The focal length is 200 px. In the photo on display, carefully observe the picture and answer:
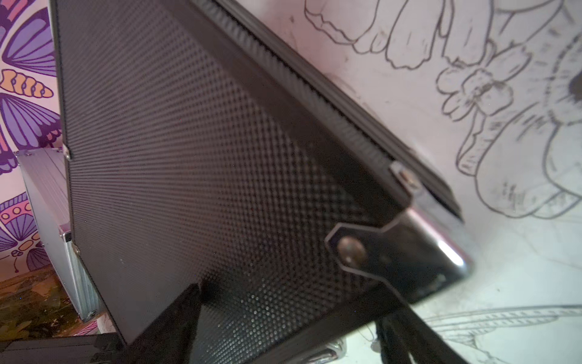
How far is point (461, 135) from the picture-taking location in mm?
81

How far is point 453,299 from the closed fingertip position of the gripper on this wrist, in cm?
7.8

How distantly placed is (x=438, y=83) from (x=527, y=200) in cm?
5.1

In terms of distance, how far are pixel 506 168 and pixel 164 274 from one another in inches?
6.68

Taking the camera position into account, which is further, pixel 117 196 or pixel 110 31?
pixel 117 196

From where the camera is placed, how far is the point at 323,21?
9.8 centimetres

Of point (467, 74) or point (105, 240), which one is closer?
point (467, 74)

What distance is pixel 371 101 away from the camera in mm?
95

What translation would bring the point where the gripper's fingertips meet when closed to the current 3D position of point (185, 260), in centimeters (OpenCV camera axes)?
(-5.1, -1.3, 0.7)

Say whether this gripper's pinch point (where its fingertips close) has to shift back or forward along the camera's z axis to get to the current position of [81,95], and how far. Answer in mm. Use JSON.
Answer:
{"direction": "forward", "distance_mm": 23}

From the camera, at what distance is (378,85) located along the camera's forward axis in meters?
0.09

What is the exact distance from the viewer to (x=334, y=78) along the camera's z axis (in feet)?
0.33

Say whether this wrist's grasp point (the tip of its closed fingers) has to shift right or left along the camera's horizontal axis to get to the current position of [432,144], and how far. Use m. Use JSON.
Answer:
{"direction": "right", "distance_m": 0.061}

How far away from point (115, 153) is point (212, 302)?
92 millimetres

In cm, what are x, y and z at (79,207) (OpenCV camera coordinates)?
(-18.4, 2.4, 18.2)

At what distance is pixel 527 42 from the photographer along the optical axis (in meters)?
0.07

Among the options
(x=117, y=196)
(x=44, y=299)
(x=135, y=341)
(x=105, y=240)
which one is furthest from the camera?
(x=44, y=299)

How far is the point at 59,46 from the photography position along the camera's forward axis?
11.6 centimetres

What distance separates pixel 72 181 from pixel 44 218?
241mm

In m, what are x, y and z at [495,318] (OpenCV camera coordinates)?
(0.091, 0.056, 0.088)

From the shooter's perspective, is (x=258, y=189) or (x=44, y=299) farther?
(x=44, y=299)

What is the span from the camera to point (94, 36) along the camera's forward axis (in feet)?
0.31

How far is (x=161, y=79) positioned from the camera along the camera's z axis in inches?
2.97

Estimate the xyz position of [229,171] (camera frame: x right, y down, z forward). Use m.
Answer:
(-0.019, -0.002, 0.070)

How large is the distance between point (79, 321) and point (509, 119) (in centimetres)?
70.6

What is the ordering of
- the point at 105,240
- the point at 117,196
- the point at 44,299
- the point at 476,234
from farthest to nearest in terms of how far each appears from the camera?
the point at 44,299 > the point at 105,240 > the point at 117,196 > the point at 476,234

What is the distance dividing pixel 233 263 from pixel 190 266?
1.34 inches
